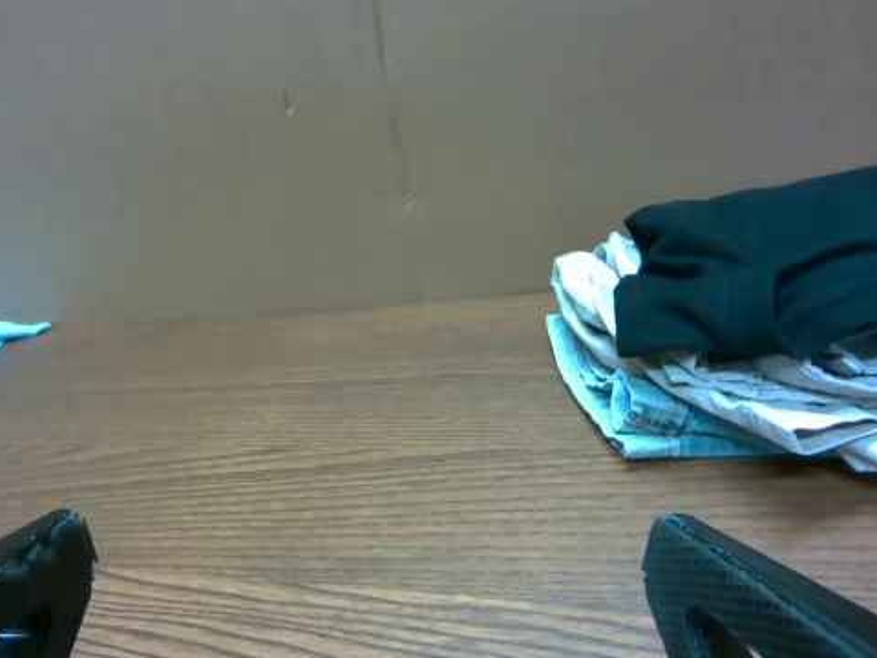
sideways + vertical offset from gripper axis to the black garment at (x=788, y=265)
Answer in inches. right by 8.4in, down by 1.0in
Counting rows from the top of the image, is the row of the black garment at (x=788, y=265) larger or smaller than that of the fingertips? smaller
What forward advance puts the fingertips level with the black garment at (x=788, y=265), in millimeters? about 215mm
